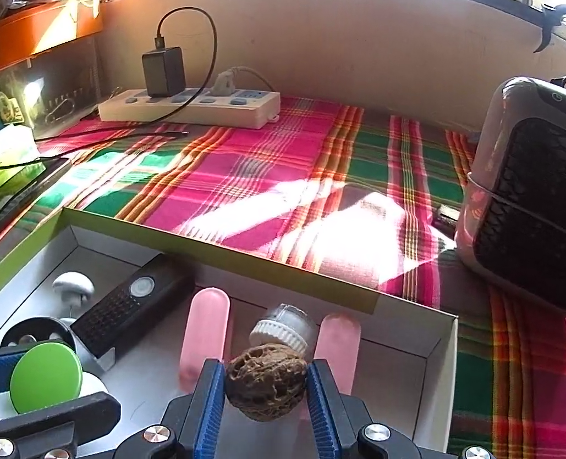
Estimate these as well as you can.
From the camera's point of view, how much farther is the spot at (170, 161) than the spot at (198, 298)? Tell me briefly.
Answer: Estimated 159 millimeters.
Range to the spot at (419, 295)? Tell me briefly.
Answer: 185 millimeters.
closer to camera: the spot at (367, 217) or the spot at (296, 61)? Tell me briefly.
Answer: The spot at (367, 217), it seems.
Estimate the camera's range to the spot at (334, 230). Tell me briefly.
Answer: About 227 millimeters.
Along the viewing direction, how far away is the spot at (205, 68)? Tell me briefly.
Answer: About 485 millimeters from the camera.
